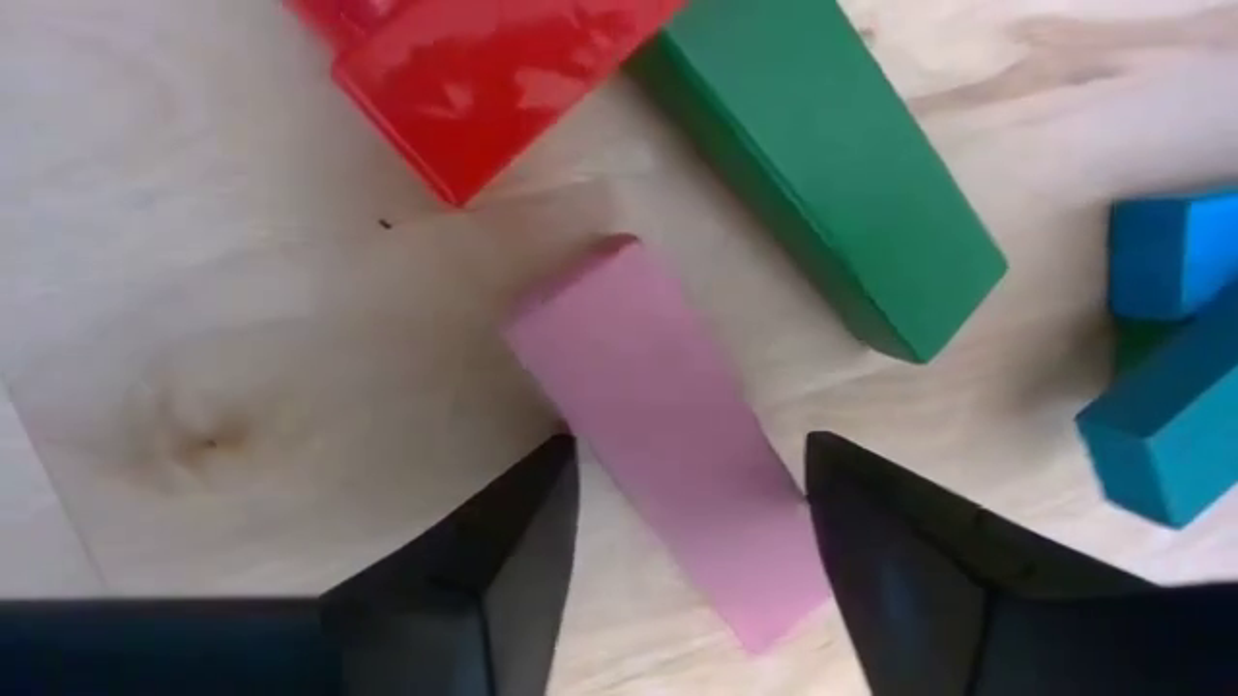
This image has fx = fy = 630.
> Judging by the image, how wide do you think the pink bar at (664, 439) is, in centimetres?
2.3 centimetres
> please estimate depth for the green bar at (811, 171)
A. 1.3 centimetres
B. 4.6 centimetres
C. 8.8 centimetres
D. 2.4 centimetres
C.
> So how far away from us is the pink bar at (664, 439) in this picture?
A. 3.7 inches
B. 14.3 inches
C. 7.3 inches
A.
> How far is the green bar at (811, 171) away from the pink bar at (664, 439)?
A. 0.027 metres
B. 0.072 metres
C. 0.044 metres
C.
